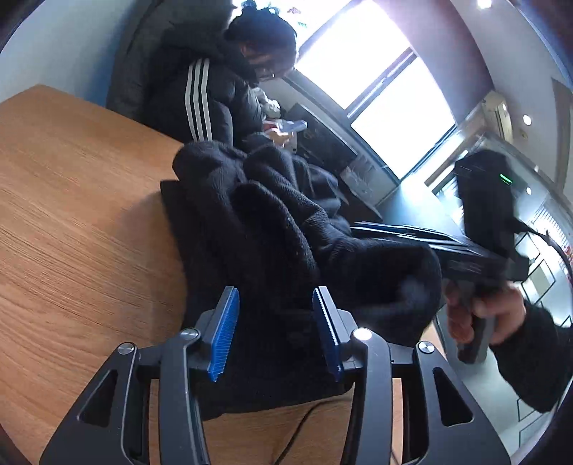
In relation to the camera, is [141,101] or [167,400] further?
[141,101]

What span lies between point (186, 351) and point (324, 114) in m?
1.664

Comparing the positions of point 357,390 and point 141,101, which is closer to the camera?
point 357,390

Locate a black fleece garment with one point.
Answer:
[272, 229]

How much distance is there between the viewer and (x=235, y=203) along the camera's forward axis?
0.168 metres

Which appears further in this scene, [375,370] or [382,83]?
[382,83]

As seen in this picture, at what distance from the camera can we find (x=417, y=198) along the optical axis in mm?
1836

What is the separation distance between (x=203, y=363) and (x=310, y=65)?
5.508ft

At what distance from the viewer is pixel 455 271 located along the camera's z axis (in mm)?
115

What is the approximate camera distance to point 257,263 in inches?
6.16

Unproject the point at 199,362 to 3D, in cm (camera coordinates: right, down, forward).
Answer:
(-2.7, 4.4, 6.4)

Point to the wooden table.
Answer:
(71, 200)

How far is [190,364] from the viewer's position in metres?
0.062

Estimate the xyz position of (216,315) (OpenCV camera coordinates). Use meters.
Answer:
(-0.026, 0.034, 0.088)

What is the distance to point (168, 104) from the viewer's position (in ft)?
1.027

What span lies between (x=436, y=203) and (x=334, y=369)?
87.67 inches

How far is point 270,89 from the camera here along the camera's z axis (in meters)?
1.235

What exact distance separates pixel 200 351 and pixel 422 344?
84 mm

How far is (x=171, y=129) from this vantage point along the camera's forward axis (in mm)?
328

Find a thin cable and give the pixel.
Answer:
(299, 427)
